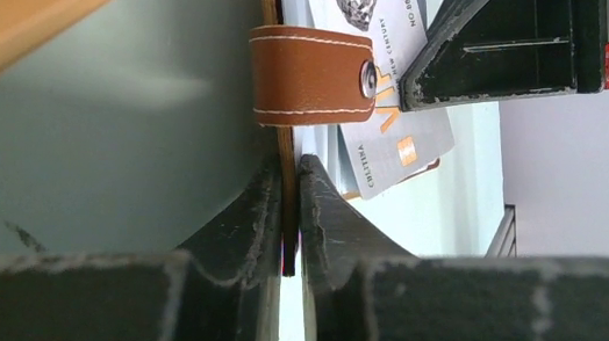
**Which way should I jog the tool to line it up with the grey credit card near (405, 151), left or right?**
Right

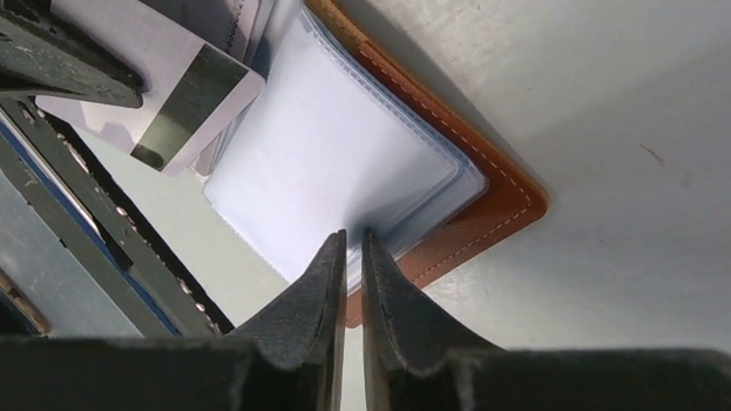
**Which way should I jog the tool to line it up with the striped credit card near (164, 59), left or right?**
Left

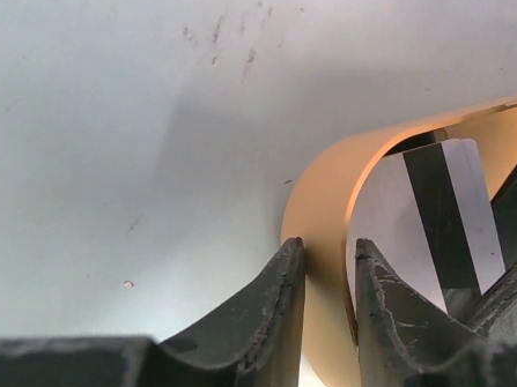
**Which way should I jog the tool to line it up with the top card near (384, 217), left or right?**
Right

